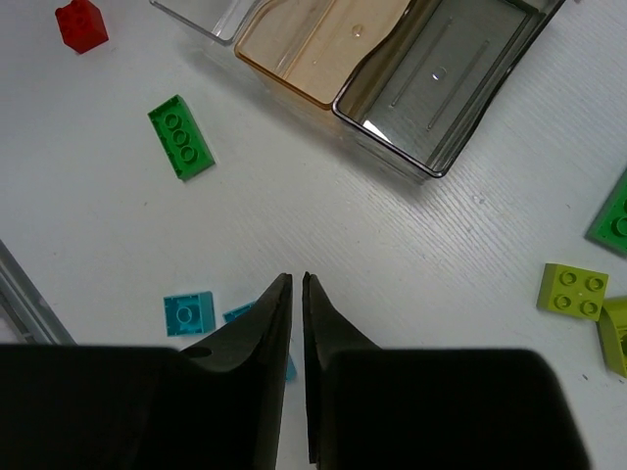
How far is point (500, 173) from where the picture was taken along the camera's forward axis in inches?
10.89

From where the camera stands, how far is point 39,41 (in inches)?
14.13

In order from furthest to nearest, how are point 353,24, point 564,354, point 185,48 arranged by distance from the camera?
point 185,48
point 353,24
point 564,354

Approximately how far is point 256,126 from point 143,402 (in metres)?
0.29

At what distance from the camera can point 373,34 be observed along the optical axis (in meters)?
0.30

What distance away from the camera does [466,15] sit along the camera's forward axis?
283 mm

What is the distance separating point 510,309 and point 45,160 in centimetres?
41.8

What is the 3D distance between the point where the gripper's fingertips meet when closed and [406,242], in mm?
158

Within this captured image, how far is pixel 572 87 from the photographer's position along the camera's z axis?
0.883ft

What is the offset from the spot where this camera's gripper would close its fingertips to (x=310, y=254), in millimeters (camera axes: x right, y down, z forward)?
(3, -6, 152)

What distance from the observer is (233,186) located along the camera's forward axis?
0.32 metres

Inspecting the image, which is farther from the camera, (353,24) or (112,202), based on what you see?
(112,202)

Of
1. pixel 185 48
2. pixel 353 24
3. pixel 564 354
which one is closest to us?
pixel 564 354

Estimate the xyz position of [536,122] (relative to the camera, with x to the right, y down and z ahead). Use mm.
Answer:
(160, -85, 273)

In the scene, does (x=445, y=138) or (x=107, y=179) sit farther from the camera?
(x=107, y=179)

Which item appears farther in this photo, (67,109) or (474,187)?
(67,109)

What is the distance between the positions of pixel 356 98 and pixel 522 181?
134 mm

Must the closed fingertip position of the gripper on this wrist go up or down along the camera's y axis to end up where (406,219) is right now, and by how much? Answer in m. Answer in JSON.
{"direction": "up", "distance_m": 0.032}

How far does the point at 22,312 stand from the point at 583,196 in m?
0.48

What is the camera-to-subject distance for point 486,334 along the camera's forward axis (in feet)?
0.90

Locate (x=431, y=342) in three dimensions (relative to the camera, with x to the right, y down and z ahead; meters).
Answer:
(0.087, 0.075, 0.281)

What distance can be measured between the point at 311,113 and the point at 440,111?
3.81 inches

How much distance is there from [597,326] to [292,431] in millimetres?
233

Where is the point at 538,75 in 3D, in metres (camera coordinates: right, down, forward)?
(0.162, -0.119, 0.274)

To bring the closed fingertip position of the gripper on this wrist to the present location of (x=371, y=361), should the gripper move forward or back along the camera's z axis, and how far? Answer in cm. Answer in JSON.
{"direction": "back", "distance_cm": 11.0}

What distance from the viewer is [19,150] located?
1.181ft

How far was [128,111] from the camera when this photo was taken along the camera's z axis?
338 millimetres
